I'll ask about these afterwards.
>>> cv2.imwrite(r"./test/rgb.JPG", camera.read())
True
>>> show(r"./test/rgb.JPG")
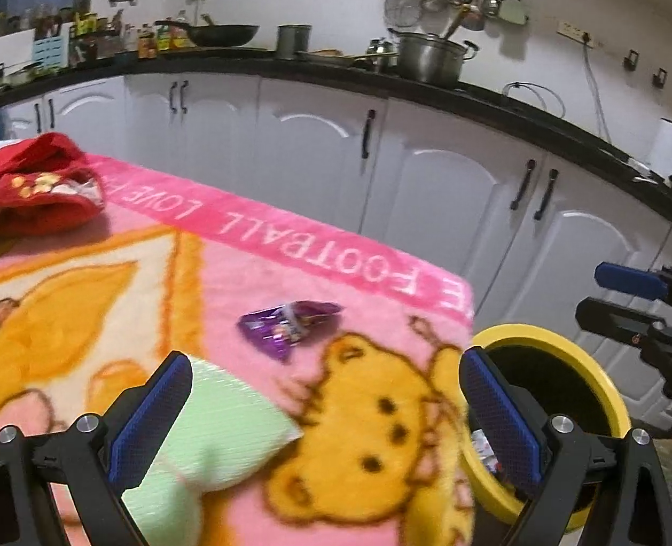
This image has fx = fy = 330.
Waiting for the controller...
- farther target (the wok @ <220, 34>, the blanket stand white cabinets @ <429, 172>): The wok.
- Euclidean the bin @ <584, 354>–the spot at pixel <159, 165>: 1.515m.
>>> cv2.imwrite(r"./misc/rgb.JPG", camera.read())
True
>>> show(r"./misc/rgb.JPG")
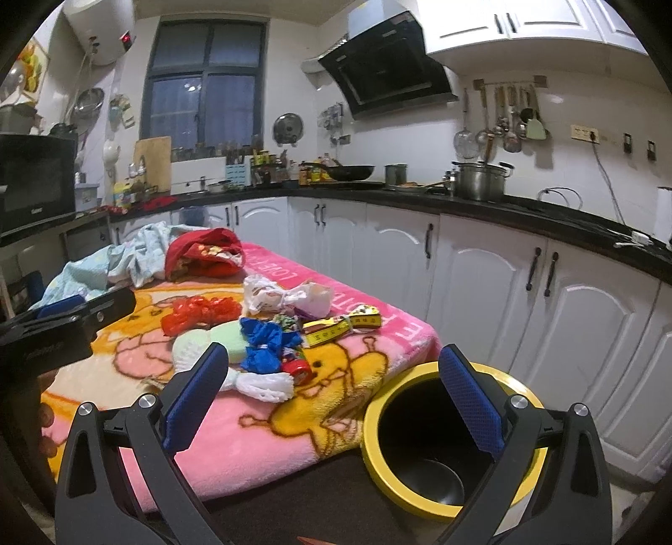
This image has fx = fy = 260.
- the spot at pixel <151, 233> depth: 0.603m.
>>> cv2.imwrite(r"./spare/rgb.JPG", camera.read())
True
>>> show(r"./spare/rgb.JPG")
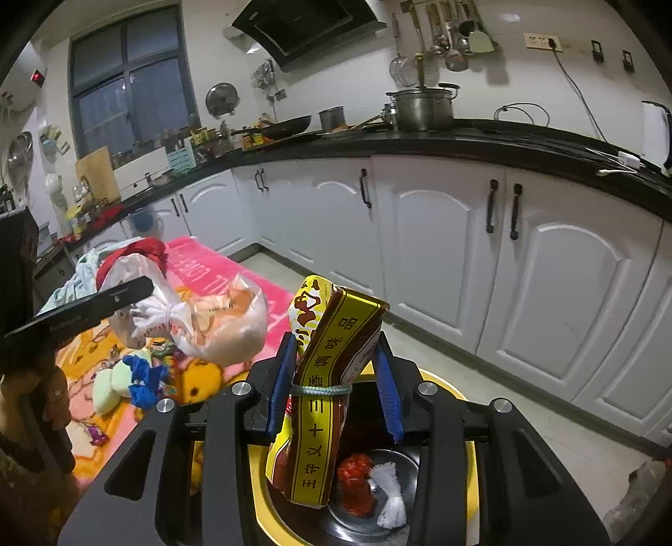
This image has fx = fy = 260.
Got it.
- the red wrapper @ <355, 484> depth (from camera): 0.344m.
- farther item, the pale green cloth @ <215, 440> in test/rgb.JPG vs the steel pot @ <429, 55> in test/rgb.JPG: The steel pot.
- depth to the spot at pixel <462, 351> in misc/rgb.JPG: 0.825m.
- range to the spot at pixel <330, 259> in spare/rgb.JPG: 1.138m.
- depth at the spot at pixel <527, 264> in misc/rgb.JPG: 0.578m.
